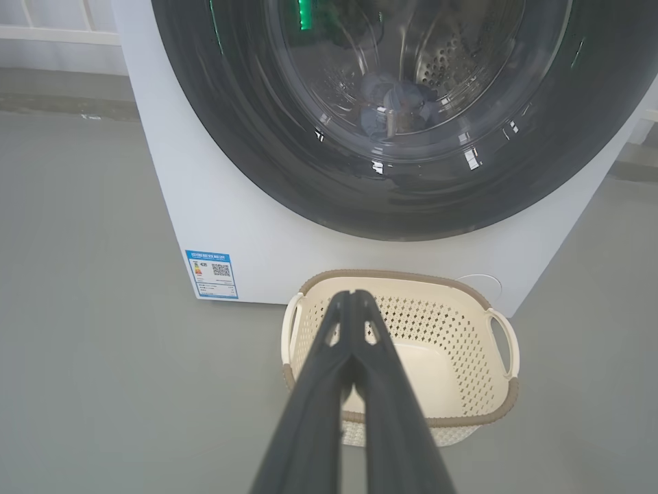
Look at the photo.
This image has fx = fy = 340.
The real-world distance between the spot at (452, 323) and the spot at (22, 407) is approximately 63.0 centimetres.
The real-world distance between the spot at (612, 256) and the spot at (173, 417) is approximately 100.0 centimetres.
The real-world distance between the spot at (174, 142) and the spot at (652, 358) is approximately 86.8 centimetres.
Between the spot at (652, 358) and the spot at (173, 417), the greater distance from the camera belongs to the spot at (652, 358).
When the spot at (612, 256) and the spot at (452, 323) are compared by distance to the camera, the closer is the spot at (452, 323).
In camera coordinates, the spot at (606, 254) has a depth of 78.3 centimetres.
The spot at (22, 407) sits 48.3 centimetres from the camera.
The depth of the spot at (174, 142) is 41.7 centimetres.
